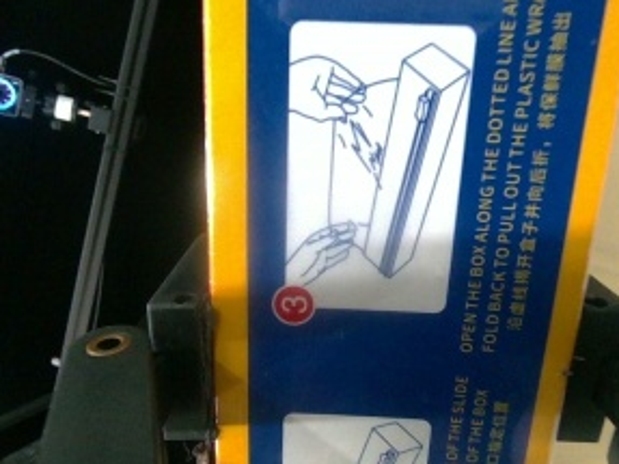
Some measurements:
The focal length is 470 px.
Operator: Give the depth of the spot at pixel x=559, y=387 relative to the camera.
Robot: 3 inches
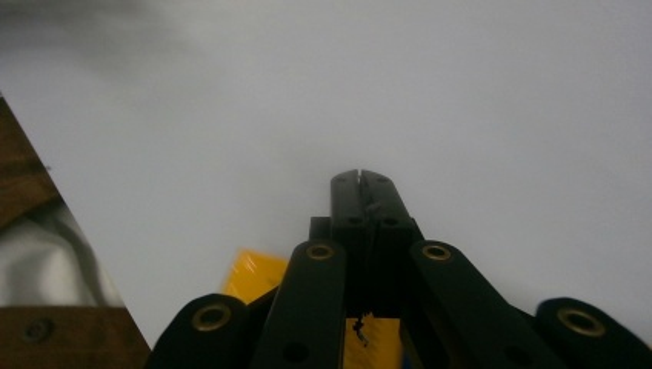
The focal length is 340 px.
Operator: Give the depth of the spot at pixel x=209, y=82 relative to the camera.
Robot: 9 inches
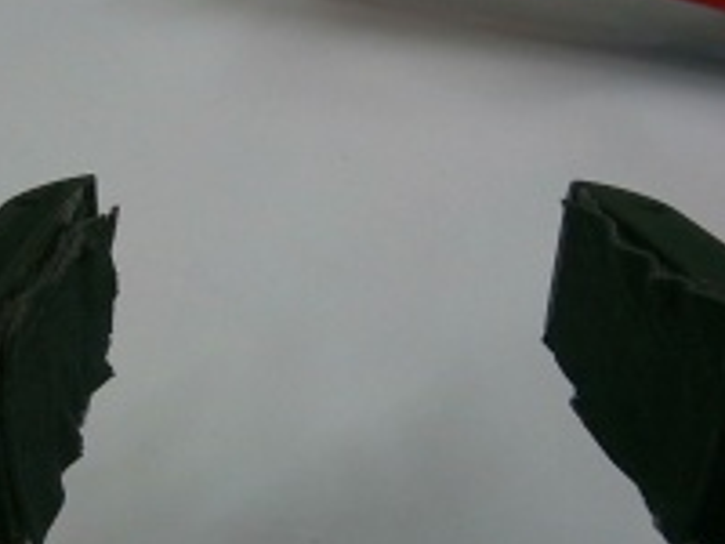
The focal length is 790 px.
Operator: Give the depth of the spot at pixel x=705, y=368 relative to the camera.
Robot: 3 inches
